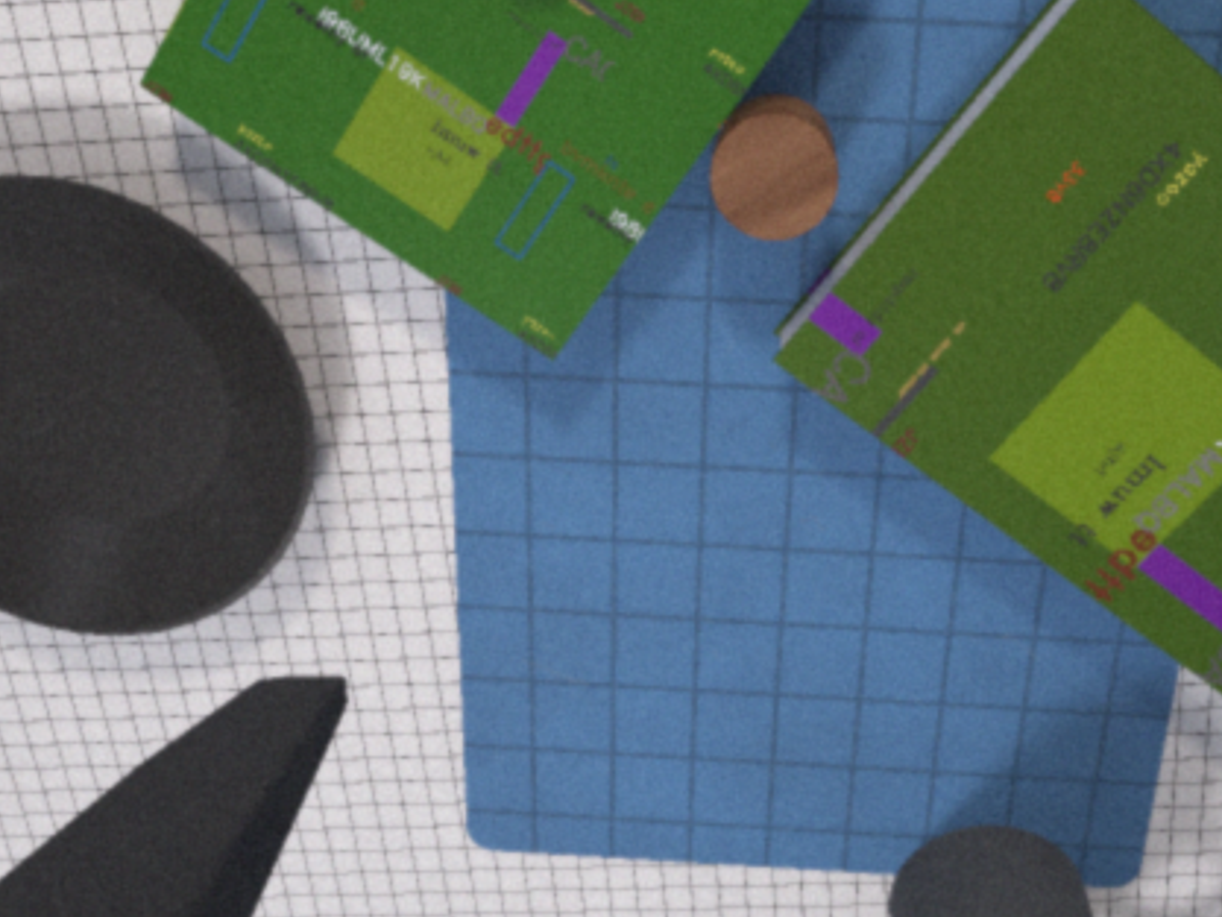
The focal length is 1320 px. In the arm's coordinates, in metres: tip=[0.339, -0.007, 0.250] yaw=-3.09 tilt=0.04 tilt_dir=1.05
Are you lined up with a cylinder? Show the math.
Cylinder: pixel (775, 168)
Spot straight below the gripper: (803, 157)
Gap right in the image ≈ -0.008 m
Gap up in the image ≈ -0.004 m
Image right, in the arm's axes = (cos(yaw), sin(yaw)) = (cos(-3.09), sin(-3.09)) = (-0.999, -0.052)
Image up, in the arm's axes = (-sin(yaw), cos(yaw)) = (0.052, -0.999)
Move = gap right · image right + gap up · image up = -0.008 · (-0.999, -0.052) + (-0.004) · (0.052, -0.999) = (0.008, 0.004) m
Target = tip + move = (0.339, -0.007) + (0.008, 0.004) = (0.347, -0.003) m
Distance to move = √(0.008² + 0.004²) = 0.009 m
Lined up (within 0.02 m)? 0.009 < 0.02, so yes
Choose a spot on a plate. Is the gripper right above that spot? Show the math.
Plate: pixel (65, 405)
Spot straight below the gripper: (803, 157)
Gap right in the image ≈ -0.247 m
Gap up in the image ≈ -0.097 m
Image right, in the arm's axes = (cos(yaw), sin(yaw)) = (cos(-3.09), sin(-3.09)) = (-0.999, -0.052)
Image up, in the arm's axes = (-sin(yaw), cos(yaw)) = (0.052, -0.999)
Move = gap right · image right + gap up · image up = -0.247 · (-0.999, -0.052) + (-0.097) · (0.052, -0.999) = (0.242, 0.110) m
Target = tip + move = (0.339, -0.007) + (0.242, 0.110) = (0.581, 0.103) m
Distance to move = √(0.242² + 0.110²) = 0.266 m
Lined up (within 0.02 m)? 0.266 ≥ 0.02, so no
